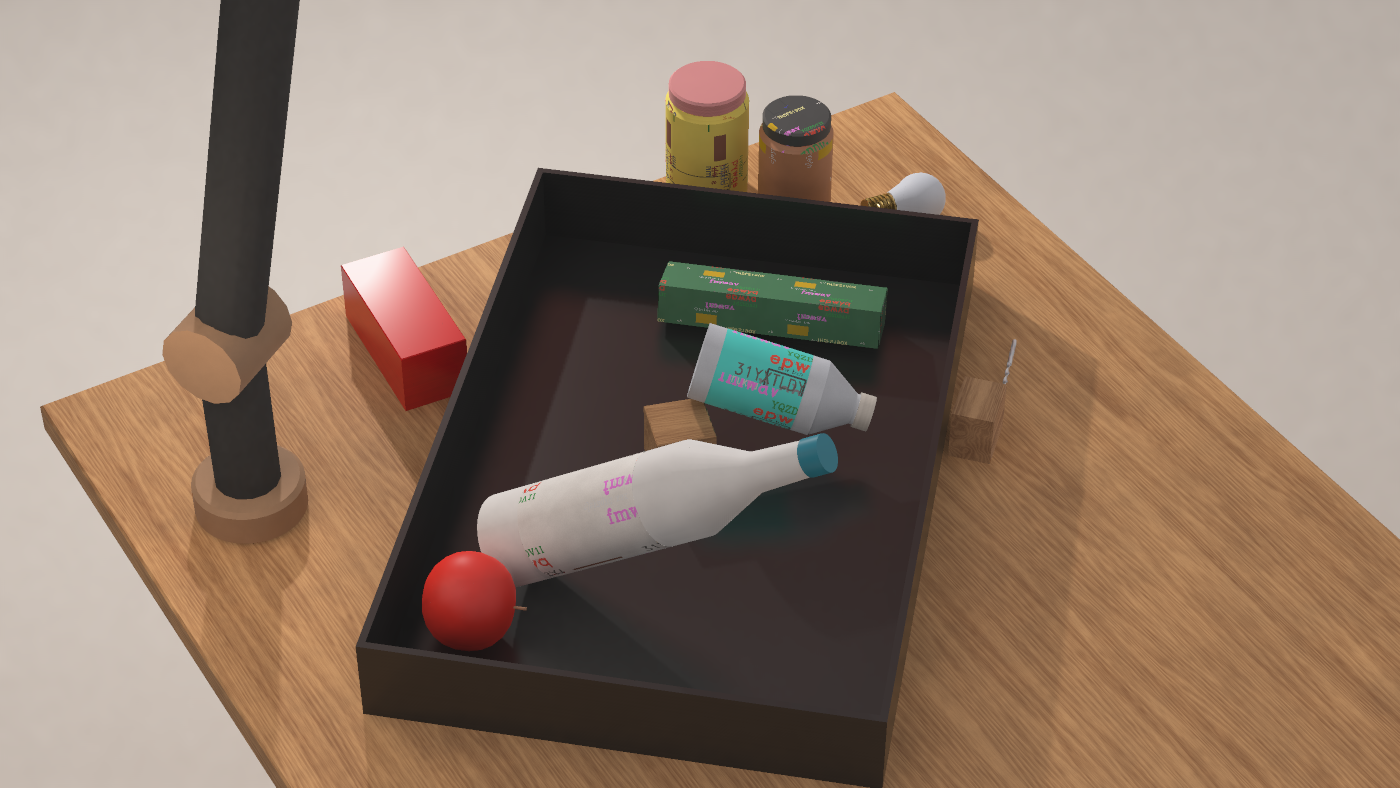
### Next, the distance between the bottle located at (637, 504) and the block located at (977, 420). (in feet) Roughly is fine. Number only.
1

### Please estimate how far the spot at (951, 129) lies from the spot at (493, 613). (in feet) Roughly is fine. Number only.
6

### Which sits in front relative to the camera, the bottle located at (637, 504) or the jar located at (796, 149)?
bottle

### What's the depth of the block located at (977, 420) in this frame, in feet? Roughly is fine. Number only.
8

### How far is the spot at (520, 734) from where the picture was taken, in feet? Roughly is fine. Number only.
7

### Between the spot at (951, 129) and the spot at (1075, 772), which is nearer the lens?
spot at (1075, 772)

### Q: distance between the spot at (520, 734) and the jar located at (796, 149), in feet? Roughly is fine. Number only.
2

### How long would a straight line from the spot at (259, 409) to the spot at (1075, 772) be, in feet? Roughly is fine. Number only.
2

